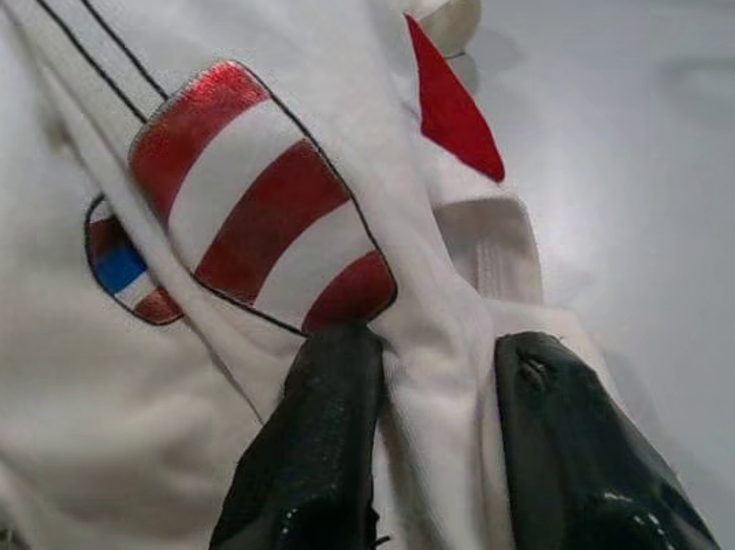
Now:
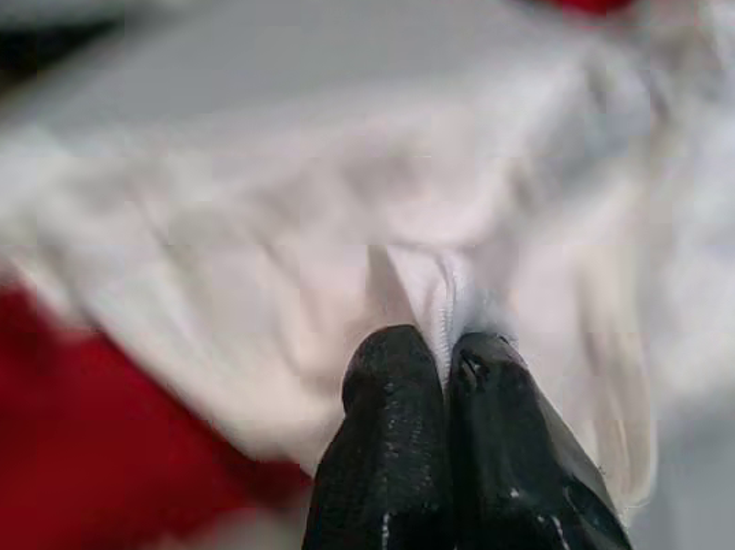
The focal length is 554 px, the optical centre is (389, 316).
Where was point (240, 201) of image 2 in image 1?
out of view
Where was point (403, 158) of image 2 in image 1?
out of view
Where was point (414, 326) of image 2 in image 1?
moved
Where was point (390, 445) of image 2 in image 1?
on the gripper
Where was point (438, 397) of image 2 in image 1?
on the gripper
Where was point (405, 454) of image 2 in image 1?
on the gripper
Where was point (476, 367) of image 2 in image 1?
on the gripper
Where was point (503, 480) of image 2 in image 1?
on the gripper
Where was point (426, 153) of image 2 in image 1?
out of view
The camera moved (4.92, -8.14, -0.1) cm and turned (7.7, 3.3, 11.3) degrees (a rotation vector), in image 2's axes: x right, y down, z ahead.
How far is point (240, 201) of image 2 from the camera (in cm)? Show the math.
Match in image 1: out of view, so can't triangulate
Estimated depth ≈ 26.4 cm
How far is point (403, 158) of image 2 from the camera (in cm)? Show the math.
Match in image 1: out of view, so can't triangulate
Estimated depth ≈ 27.2 cm
